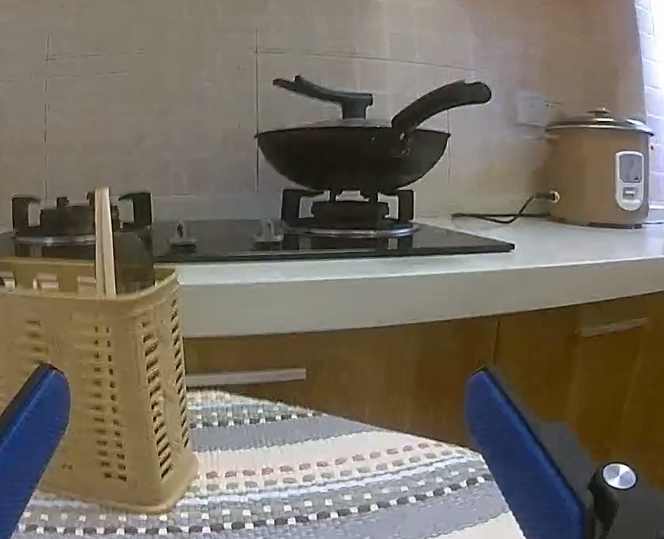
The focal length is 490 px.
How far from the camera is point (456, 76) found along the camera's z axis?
1.088m

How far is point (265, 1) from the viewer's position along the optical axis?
0.933m

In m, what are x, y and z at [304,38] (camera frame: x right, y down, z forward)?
(-0.051, -0.497, 0.973)

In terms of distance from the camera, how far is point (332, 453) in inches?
13.57

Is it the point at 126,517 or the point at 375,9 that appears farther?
the point at 375,9

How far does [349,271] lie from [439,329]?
4.76 inches

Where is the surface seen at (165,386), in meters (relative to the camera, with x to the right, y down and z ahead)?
(-0.096, 0.070, 0.270)

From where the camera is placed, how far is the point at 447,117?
1100mm

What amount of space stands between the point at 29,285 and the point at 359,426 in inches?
10.95

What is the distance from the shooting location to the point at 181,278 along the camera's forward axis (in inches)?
17.10

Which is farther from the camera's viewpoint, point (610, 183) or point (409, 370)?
point (610, 183)

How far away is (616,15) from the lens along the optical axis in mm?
1066

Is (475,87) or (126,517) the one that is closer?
(126,517)

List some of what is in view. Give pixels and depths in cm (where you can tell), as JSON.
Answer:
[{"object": "utensil holder", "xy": [71, 374]}, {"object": "gas hob", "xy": [330, 239]}, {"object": "black wok", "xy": [353, 157], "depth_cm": 66.4}, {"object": "white counter", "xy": [353, 292], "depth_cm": 45.4}, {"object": "rice cooker", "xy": [600, 168], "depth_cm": 93.3}]

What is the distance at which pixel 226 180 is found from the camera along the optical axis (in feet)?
3.229

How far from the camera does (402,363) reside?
509mm

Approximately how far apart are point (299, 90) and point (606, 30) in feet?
3.371

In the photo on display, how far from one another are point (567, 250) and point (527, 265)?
147mm
